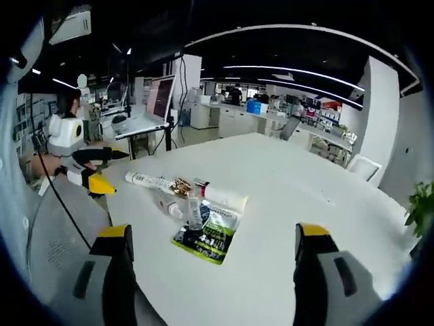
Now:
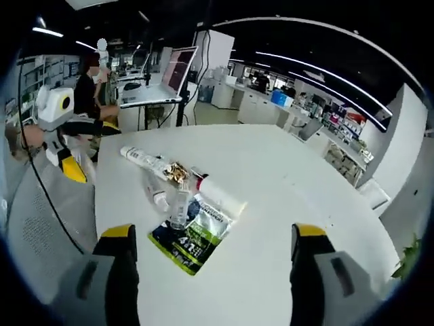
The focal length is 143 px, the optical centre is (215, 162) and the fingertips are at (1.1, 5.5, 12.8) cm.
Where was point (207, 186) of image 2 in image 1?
[211, 192]
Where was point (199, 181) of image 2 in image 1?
[203, 189]
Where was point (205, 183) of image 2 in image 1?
[209, 190]
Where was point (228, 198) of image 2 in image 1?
[232, 197]
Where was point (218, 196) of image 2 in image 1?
[222, 197]
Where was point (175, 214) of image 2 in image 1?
[191, 217]
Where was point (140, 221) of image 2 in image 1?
[160, 230]
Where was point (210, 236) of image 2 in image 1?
[225, 229]
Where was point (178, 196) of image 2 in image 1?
[190, 203]
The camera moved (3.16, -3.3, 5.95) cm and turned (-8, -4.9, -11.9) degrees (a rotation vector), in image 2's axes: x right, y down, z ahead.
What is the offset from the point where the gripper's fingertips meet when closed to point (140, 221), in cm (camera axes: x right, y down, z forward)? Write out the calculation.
In image 1: (160, 230)
Lens distortion: too large to triangulate
Depth by eye ≈ 24.9 cm
Right of the camera ≈ -15.5 cm
Down from the camera ≈ 12.0 cm
Offset = (right, down, depth) - fingertips = (-15.5, 12.0, 24.9) - (1.1, 5.5, 12.8) = (-16.6, 6.5, 12.1) cm
If I closed now, would that point be between the fingertips? no
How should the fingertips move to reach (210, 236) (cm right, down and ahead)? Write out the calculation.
In image 1: (225, 229)
Lens distortion: small
Corrected for the turn = (225, 229) rotated by (8, 4.9, 11.9) degrees = (225, 208)
Disparity in y = 208 - 236 = -28 px
Pixels from centre = 208 - 162 = 46 px
Depth = (focal length · move down - pixels from centre · move ahead) / disparity = (143 · (-3.3) - 46 · 5.95) / (-28) = (-471.9 - 273.7) / (-28) = -745.6 / (-28) = 26.6 cm
Right of the camera ≈ -0.9 cm
Down from the camera ≈ 15.0 cm
Offset = (right, down, depth) - fingertips = (-0.9, 15.0, 26.6) - (1.1, 5.5, 12.8) = (-2.0, 9.5, 13.8) cm
If I closed now, would that point be between the fingertips? no
